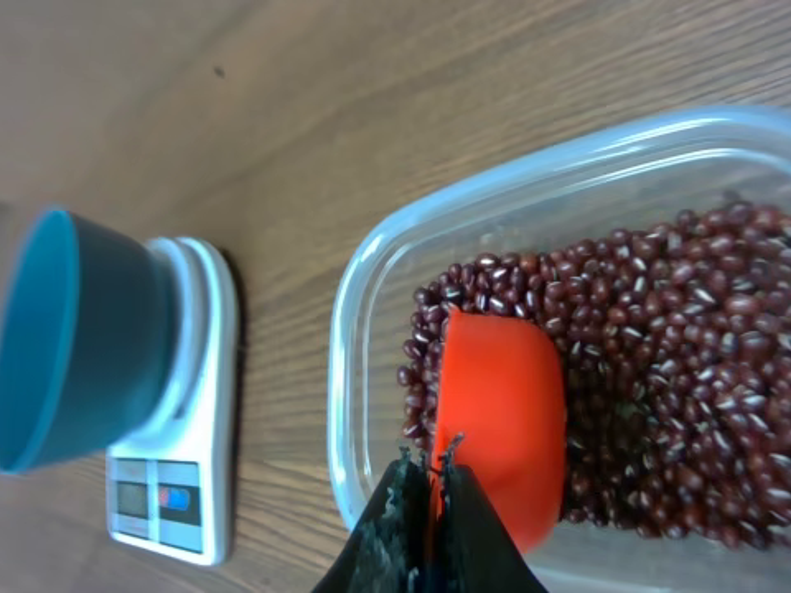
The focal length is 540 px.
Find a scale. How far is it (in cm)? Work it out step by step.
Position in the image: (172, 458)
Endpoints: (166, 554), (177, 240)
Size in pixels = sqrt((177 - 166)**2 + (554 - 240)**2) = 314 px
Physical size ~ 21.2 cm
Distance from the camera = focal length * physical size / size in pixels = 540 * 21.2 / 314 = 36.5 cm
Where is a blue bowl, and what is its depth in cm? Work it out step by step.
Position in the image: (88, 328)
Endpoints: (60, 460), (109, 231)
Size in pixels = sqrt((109 - 60)**2 + (460 - 231)**2) = 234 px
Physical size ~ 13.7 cm
Distance from the camera = focal length * physical size / size in pixels = 540 * 13.7 / 234 = 31.6 cm
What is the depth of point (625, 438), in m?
0.160
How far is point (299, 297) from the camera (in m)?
0.333
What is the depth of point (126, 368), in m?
0.310
